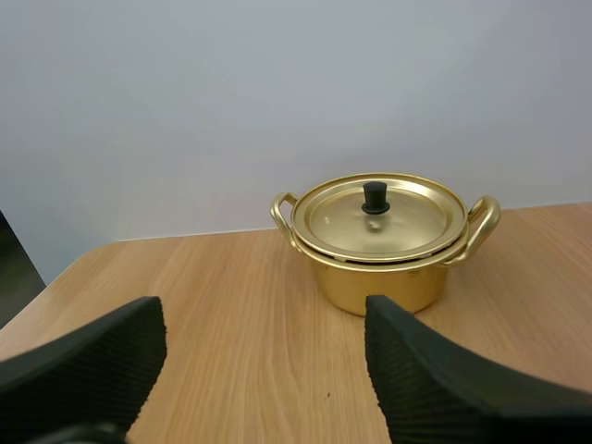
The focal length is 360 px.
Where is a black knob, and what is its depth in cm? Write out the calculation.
Position in the image: (375, 197)
Edges: (376, 181), (376, 214)
Size in the image = 214 - 181 = 33 px
Actual size ≈ 3.1 cm
Distance = focal length * actual size / size in the image = 360 * 3.1 / 33 = 33.8 cm
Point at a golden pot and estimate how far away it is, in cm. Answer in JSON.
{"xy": [379, 277], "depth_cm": 29.3}
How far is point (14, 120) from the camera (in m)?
0.451
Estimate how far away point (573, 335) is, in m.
0.287
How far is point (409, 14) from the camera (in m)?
0.385
